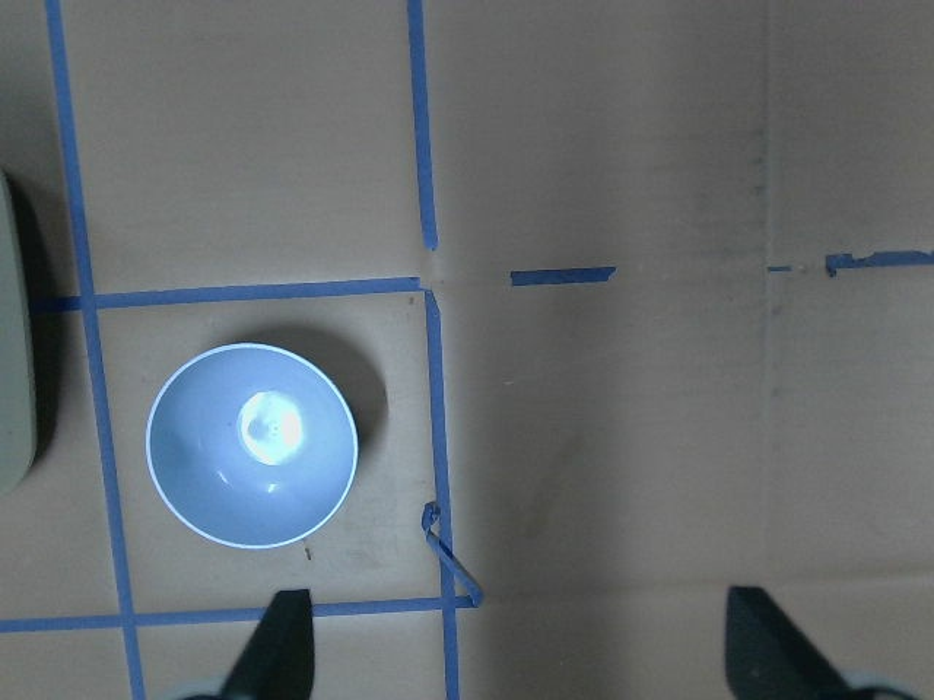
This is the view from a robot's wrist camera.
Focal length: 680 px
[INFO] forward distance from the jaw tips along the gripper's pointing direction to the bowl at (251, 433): 32 cm.
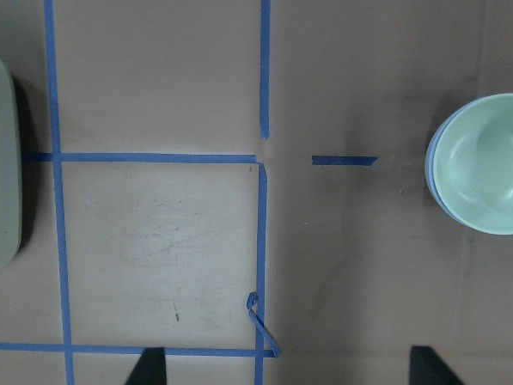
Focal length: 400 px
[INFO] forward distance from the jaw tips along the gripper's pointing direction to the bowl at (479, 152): 29 cm.
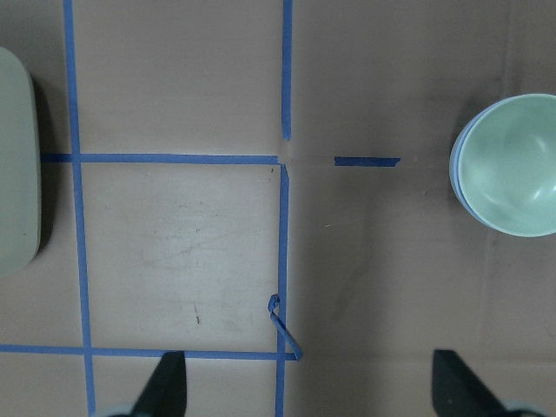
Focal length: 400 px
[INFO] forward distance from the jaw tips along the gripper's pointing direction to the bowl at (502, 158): 29 cm.
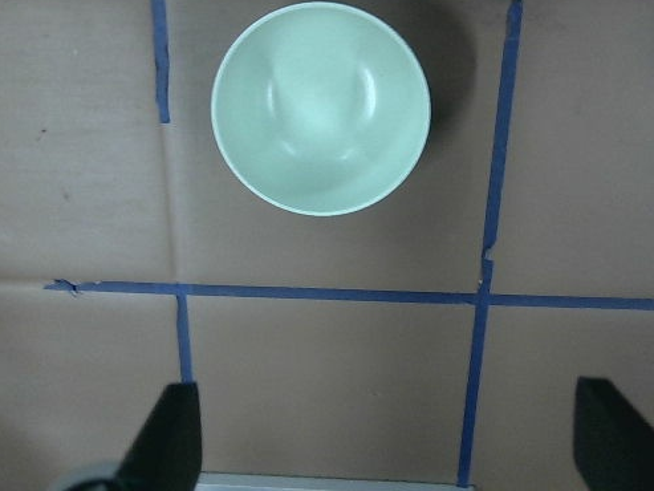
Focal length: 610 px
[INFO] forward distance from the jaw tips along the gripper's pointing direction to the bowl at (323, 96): 27 cm.
